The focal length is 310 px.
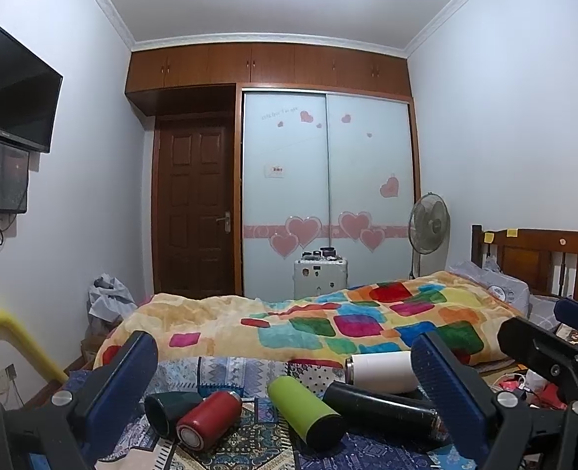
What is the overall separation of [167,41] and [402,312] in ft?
9.07

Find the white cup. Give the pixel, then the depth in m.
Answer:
[379, 371], 0.486 m

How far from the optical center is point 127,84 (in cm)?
218.5

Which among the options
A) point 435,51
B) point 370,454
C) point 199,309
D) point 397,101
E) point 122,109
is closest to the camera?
point 370,454

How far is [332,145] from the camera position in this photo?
2.42m

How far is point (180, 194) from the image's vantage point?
2897 millimetres

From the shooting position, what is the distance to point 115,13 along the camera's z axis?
160.3 centimetres

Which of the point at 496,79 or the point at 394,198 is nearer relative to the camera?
the point at 496,79

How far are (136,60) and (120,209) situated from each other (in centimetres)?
137.2

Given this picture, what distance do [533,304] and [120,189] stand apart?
2.92m

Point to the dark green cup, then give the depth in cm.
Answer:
(163, 412), 39.7 cm

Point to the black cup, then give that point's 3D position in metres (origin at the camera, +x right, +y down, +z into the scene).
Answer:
(384, 411), at (0.141, 0.256, 0.379)

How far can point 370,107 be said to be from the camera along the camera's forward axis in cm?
243.4

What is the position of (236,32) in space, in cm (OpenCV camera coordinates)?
(-44.9, -177.9, 221.7)

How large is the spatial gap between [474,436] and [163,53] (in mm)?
2970

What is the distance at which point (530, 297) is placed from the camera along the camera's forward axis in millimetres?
1107

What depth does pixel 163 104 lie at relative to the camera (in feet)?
8.44

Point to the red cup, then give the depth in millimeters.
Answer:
[208, 419], 368 millimeters

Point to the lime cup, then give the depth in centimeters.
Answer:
[304, 413], 38.0 centimeters

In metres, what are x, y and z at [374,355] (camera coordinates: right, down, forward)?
(0.160, 0.222, 0.521)

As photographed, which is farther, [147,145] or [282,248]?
[147,145]

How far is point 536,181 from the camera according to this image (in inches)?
45.89
